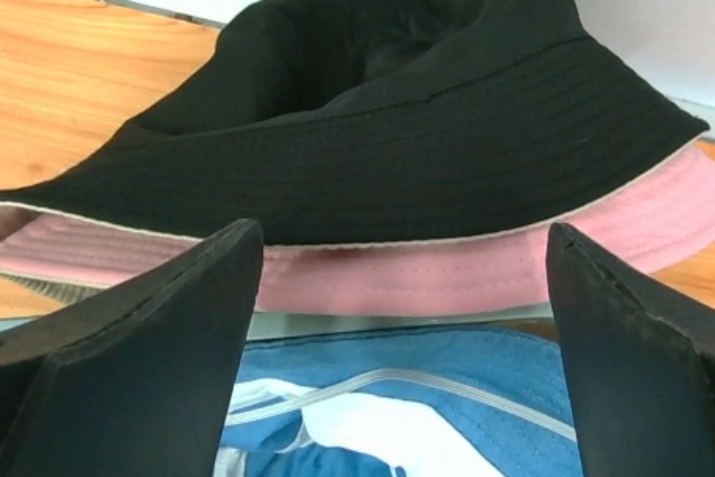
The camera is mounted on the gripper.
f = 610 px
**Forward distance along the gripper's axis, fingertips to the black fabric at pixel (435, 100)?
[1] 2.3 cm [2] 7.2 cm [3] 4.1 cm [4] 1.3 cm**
2

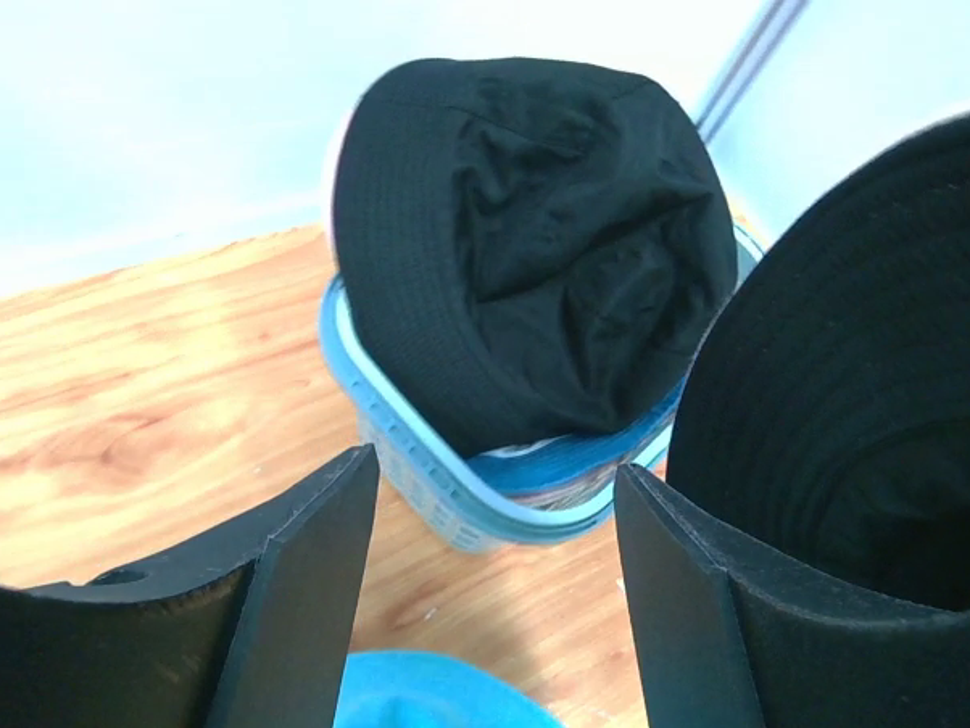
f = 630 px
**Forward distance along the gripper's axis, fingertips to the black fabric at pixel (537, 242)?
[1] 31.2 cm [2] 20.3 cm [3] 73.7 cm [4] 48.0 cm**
2

